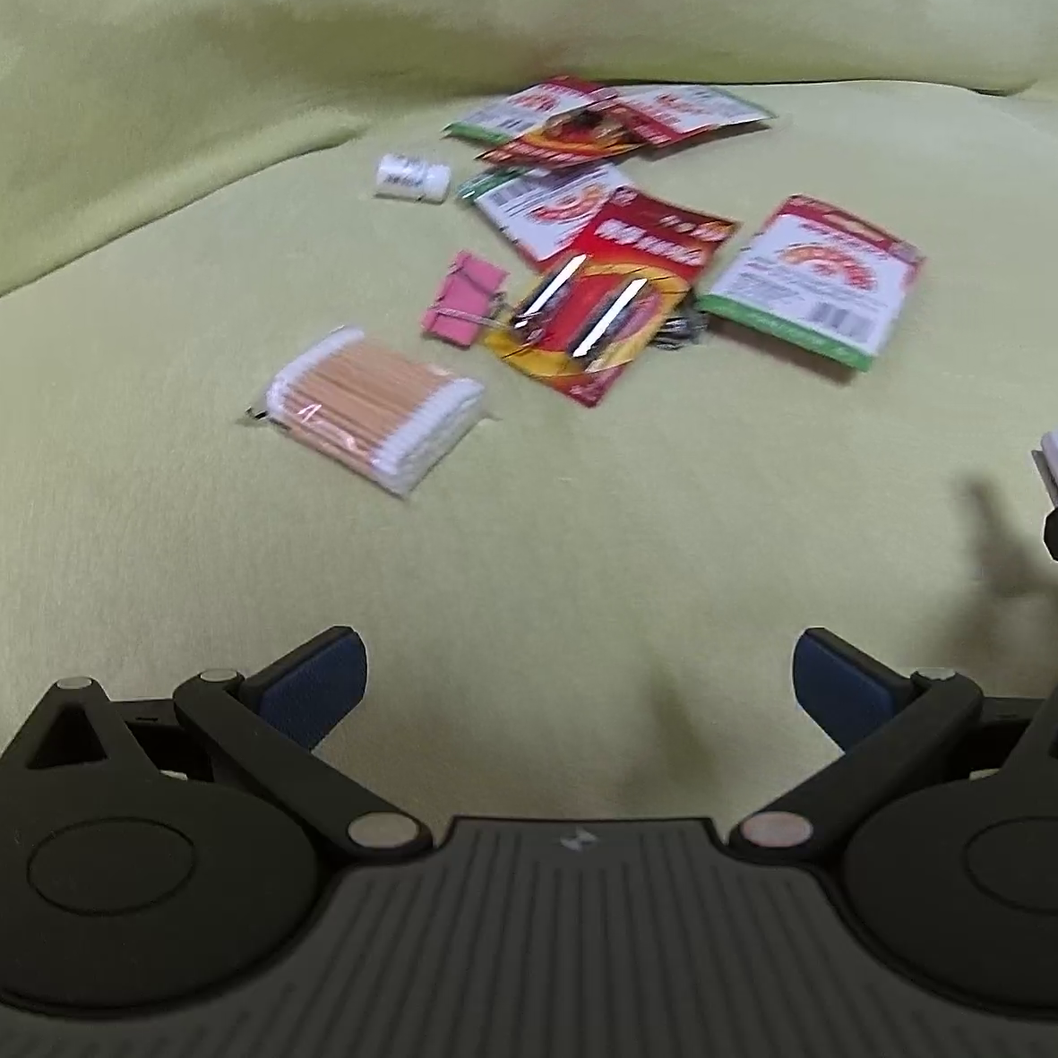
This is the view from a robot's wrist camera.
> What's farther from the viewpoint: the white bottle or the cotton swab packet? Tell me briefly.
The white bottle is farther.
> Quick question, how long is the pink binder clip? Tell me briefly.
I'd guess 40 mm.
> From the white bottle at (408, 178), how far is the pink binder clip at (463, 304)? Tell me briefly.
I'd say 146 mm.
